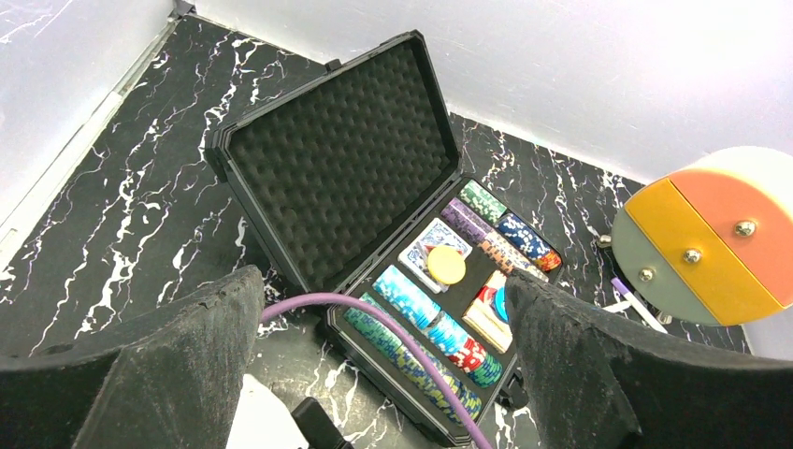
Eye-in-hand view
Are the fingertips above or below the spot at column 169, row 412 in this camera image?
above

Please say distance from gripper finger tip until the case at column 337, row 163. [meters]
0.346 meters

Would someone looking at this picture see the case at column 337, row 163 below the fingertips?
no

